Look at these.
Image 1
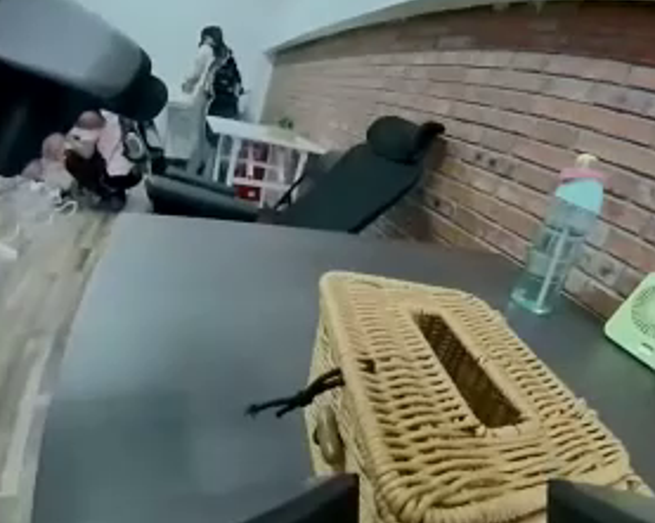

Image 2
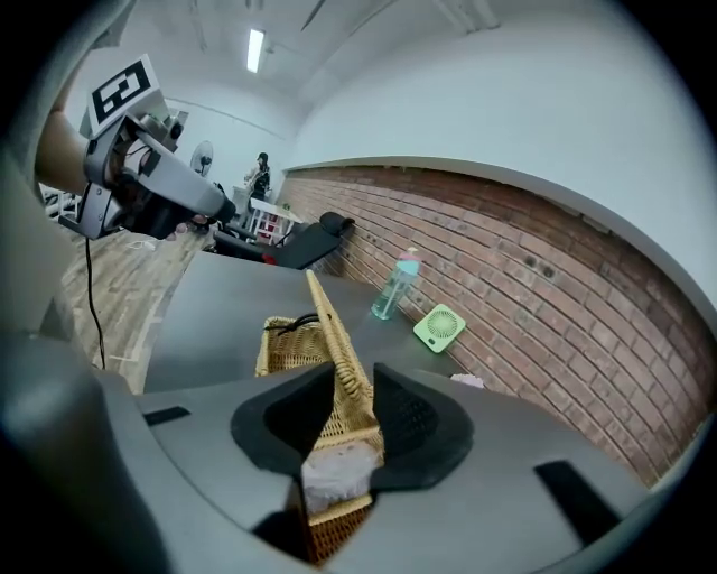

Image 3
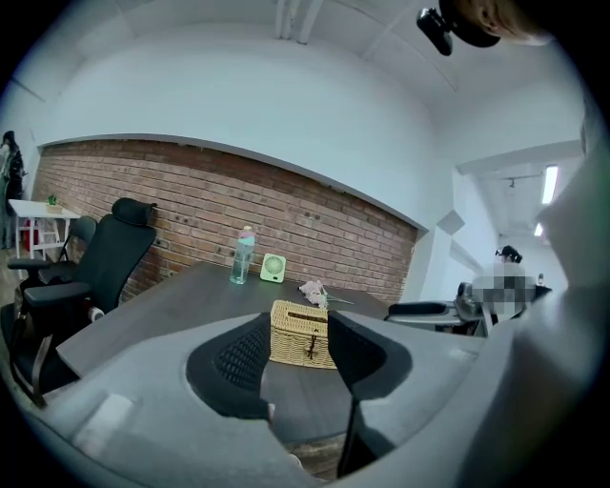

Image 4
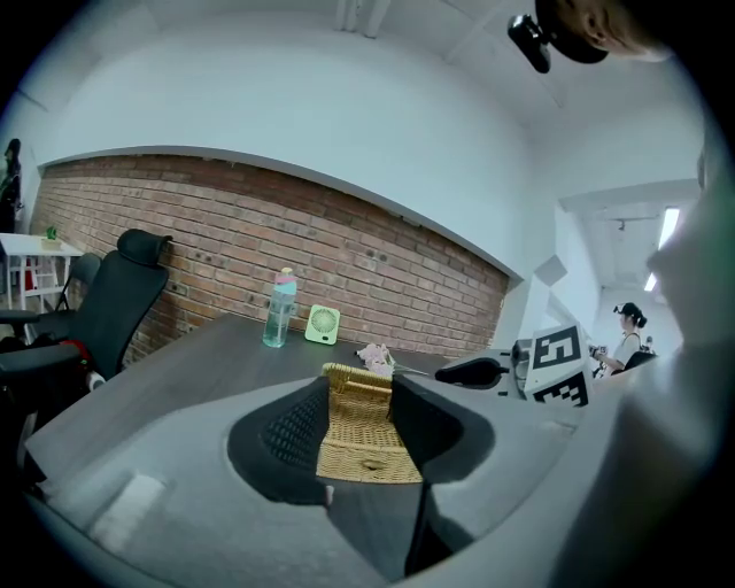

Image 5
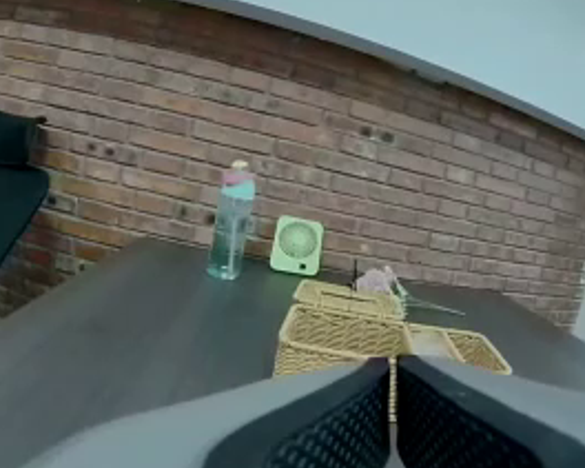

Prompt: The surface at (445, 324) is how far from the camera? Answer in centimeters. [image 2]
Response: around 59.2 cm

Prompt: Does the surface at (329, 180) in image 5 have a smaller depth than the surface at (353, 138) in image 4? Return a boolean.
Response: false

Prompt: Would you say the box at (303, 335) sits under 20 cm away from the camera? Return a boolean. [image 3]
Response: false

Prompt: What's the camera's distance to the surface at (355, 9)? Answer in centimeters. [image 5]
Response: around 79.1 cm

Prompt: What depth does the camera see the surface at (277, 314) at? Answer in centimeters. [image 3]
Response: around 31.5 cm

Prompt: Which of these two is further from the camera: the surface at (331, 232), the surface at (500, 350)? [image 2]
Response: the surface at (331, 232)

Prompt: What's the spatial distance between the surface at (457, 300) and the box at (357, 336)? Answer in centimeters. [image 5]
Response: around 58.3 cm

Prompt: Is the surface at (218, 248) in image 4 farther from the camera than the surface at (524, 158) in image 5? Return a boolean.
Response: false

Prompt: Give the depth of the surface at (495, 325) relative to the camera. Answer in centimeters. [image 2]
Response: around 49.4 cm

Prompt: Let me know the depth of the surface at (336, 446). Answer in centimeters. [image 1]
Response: around 14.9 cm

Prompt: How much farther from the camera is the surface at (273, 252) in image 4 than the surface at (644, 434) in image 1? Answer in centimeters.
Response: 46.4 cm

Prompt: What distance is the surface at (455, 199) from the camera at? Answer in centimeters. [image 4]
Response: around 79.2 cm

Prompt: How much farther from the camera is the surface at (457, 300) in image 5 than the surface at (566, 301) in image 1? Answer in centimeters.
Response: 32.6 cm

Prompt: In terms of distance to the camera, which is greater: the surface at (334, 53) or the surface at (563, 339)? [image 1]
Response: the surface at (334, 53)

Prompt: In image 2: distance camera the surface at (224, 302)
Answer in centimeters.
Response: around 33.1 cm

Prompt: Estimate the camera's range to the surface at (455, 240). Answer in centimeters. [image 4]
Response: around 88.7 cm

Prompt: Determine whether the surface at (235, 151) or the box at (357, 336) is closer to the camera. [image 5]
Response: the box at (357, 336)

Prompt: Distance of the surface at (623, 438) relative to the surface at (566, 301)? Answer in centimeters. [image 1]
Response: around 42.6 cm

